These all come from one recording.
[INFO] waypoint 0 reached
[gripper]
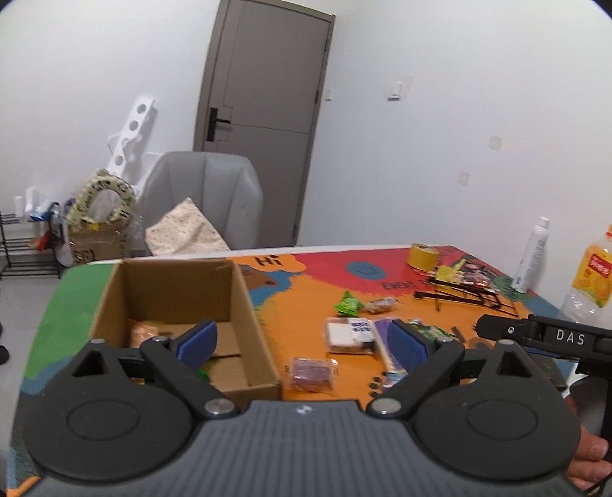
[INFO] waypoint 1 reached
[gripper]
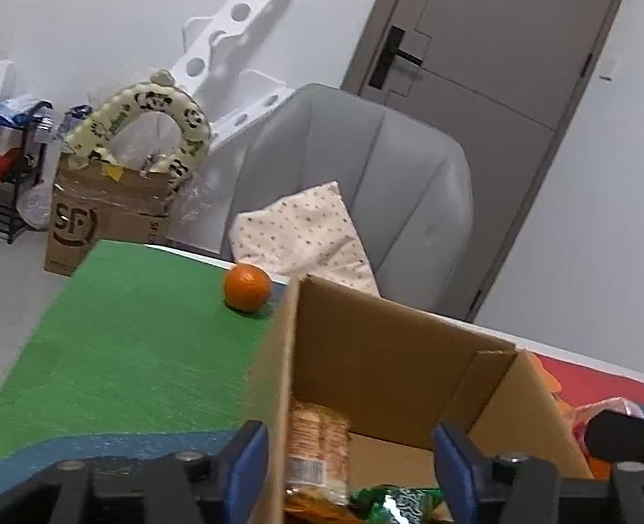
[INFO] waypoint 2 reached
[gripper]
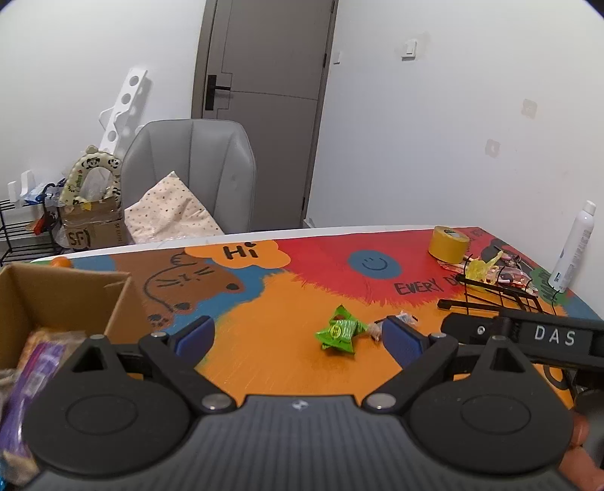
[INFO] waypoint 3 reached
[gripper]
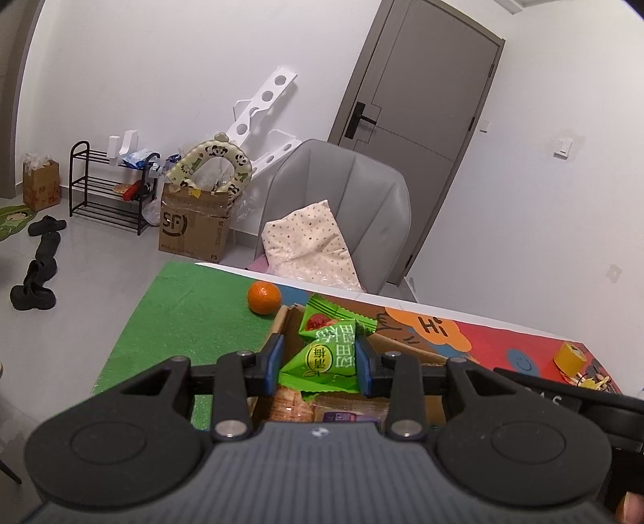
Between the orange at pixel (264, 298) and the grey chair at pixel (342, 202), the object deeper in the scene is the grey chair.
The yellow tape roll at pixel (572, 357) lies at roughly 0.47 m from the camera.
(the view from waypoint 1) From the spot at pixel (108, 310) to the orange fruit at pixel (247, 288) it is 0.12 m.
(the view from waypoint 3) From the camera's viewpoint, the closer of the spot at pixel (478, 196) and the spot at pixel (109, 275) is the spot at pixel (109, 275).
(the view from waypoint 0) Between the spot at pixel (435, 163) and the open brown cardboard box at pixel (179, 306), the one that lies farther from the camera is the spot at pixel (435, 163).
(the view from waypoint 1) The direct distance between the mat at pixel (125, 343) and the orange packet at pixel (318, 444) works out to 0.17 m.
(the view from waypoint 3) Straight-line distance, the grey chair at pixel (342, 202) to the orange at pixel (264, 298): 0.70 m.
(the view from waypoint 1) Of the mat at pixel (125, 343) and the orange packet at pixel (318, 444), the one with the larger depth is the mat.
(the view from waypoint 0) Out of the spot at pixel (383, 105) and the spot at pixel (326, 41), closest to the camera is the spot at pixel (383, 105).
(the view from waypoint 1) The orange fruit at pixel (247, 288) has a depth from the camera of 0.46 m.
